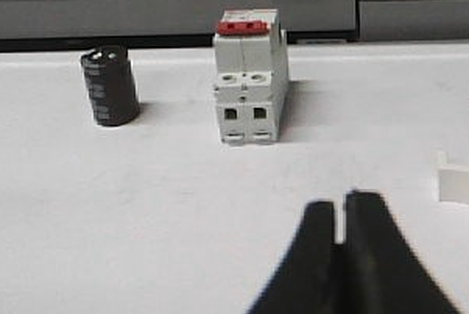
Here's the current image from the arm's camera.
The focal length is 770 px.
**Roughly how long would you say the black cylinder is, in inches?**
Approx. 2.0 inches

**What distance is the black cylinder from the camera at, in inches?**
Approx. 19.1 inches

